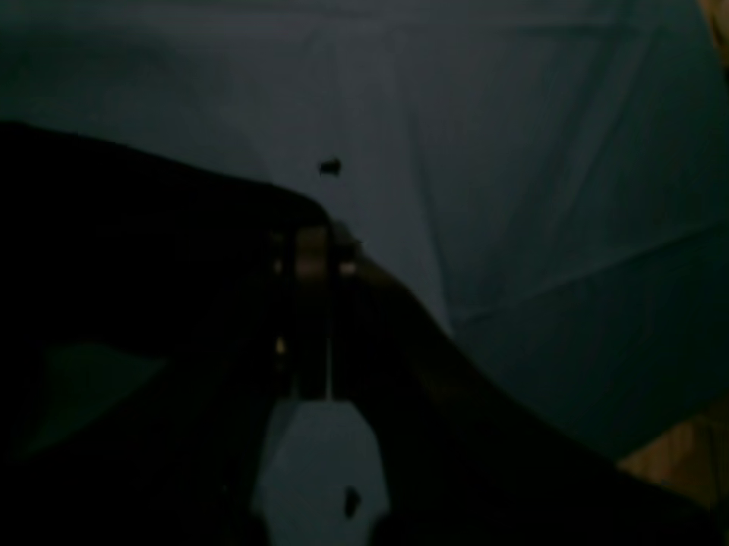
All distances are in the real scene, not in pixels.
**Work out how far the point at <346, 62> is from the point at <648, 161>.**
~38.6 cm

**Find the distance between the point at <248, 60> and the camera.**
~26.8 cm

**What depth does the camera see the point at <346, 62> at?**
~30.9 cm

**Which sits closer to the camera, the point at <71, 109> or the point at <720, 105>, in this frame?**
the point at <71, 109>

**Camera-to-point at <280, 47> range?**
~28.2 cm

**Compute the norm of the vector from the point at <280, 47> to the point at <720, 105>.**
~65.8 cm

